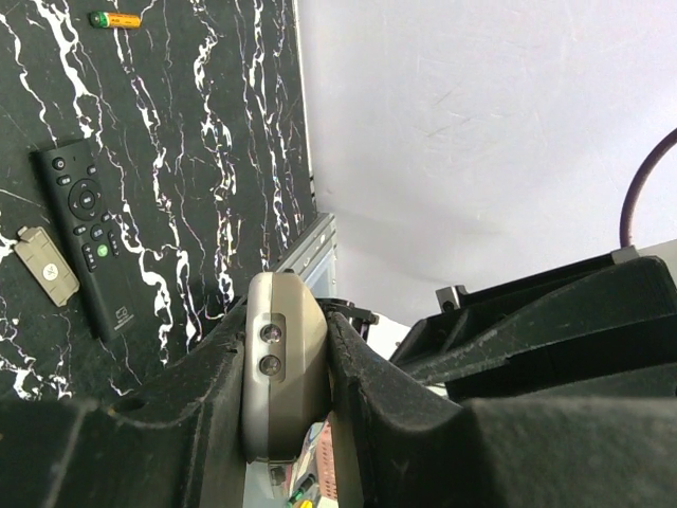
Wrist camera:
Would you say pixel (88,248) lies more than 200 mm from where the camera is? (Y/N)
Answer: Y
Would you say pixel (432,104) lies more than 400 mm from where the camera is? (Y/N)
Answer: Y
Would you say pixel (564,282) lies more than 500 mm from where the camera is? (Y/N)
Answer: N
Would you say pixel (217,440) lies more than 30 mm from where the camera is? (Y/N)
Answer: Y
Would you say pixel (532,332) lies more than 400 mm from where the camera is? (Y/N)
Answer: N
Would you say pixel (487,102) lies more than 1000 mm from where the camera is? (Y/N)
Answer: N
